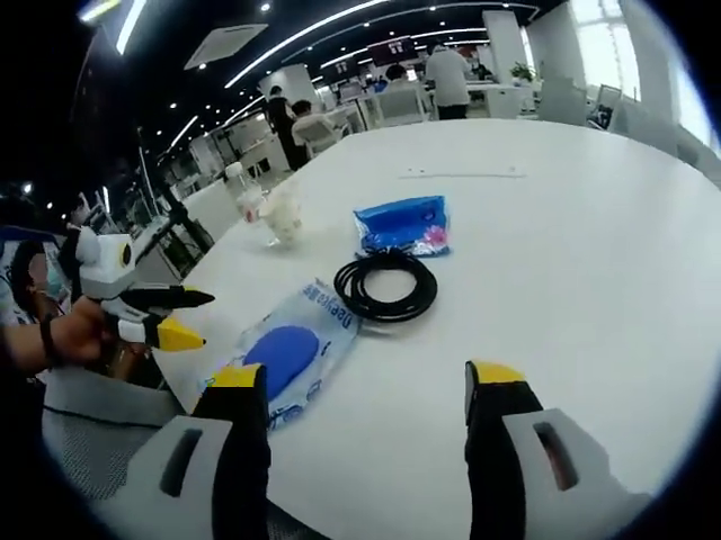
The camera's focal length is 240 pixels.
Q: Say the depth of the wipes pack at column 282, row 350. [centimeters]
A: Approximately 24.1 cm.
